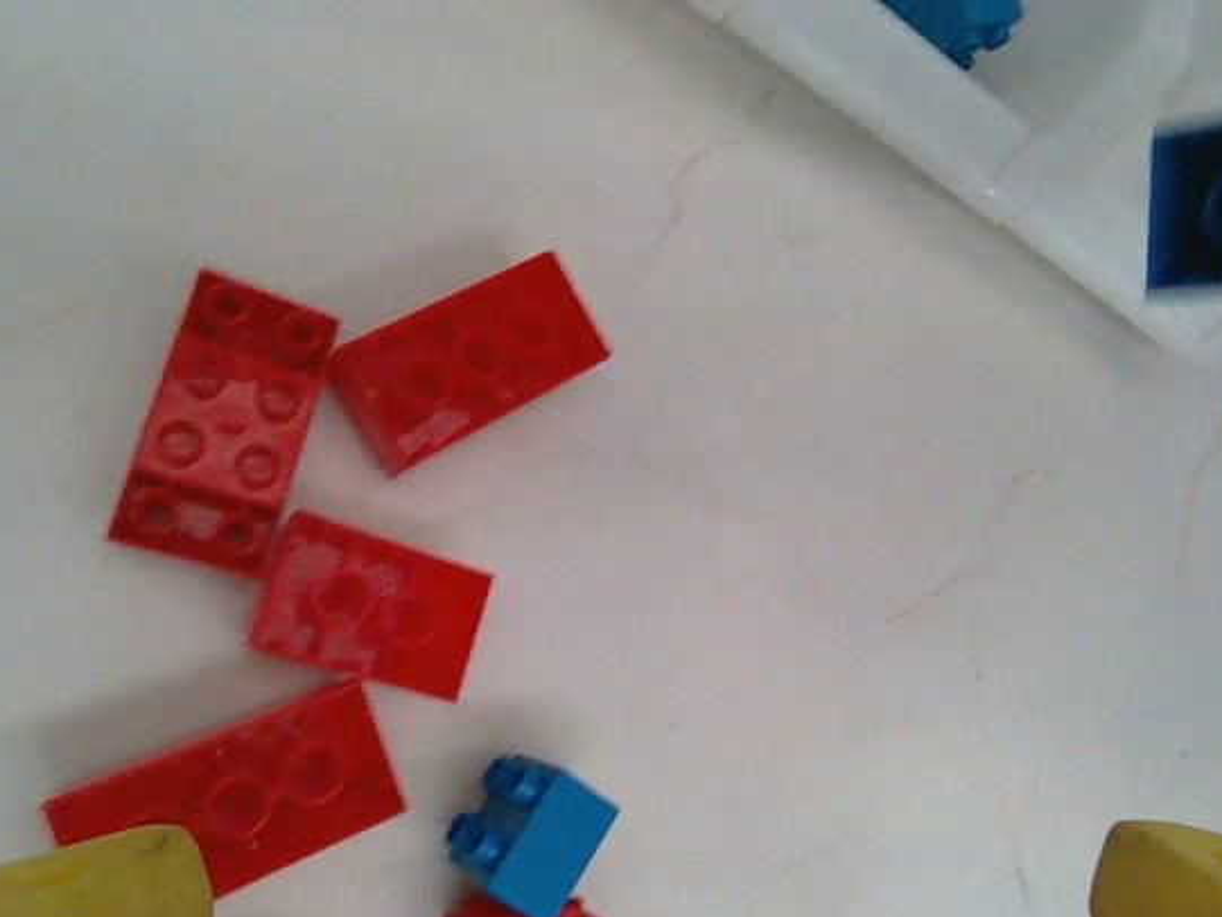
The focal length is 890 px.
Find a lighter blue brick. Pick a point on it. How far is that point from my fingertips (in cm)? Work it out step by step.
Where the fingertips would meet: pixel (648, 871), depth: about 9.4 cm
Lighter blue brick: pixel (531, 832), depth: about 20.2 cm
Forward = object depth - fingertip depth = 20.2 - 9.4 = 10.8 cm
Right of the fingertips: about -2.5 cm
Down from the fingertips: about 3.2 cm
Straight-line distance = sqrt(forward^2 + right^2 + down^2) = sqrt(10.8^2 + (-2.5)^2 + 3.2^2) = 11.5 cm
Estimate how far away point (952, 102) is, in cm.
27.8
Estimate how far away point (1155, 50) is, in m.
0.271
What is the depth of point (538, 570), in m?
0.242
